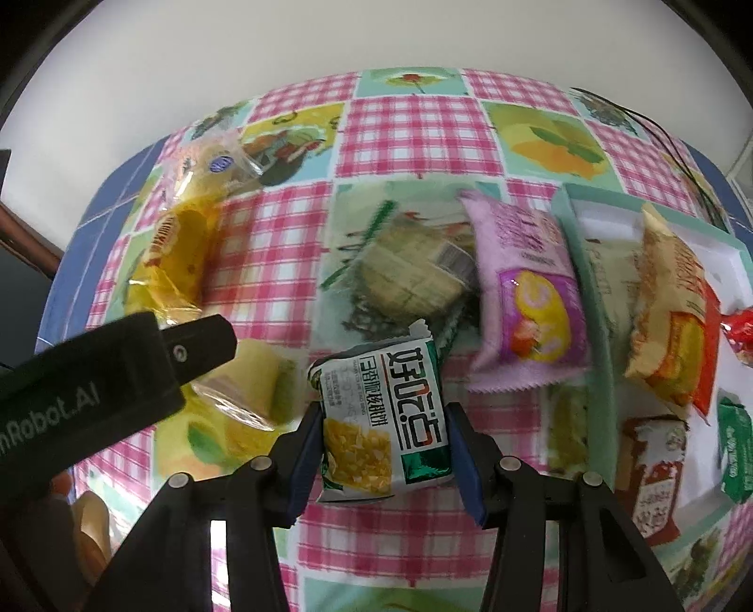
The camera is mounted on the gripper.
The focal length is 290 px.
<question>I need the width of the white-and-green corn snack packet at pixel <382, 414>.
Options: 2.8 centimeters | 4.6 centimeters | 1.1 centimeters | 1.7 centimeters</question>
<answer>4.6 centimeters</answer>
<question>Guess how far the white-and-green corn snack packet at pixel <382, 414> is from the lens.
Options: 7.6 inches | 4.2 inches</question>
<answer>4.2 inches</answer>
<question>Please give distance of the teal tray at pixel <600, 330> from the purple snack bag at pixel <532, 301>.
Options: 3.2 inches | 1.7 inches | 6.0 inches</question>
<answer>1.7 inches</answer>
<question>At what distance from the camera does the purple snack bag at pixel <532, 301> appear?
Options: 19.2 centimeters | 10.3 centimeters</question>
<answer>10.3 centimeters</answer>
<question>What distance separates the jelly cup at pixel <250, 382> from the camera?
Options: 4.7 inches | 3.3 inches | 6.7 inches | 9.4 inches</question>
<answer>4.7 inches</answer>
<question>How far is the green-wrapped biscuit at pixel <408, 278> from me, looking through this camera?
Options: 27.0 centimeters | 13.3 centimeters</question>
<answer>13.3 centimeters</answer>
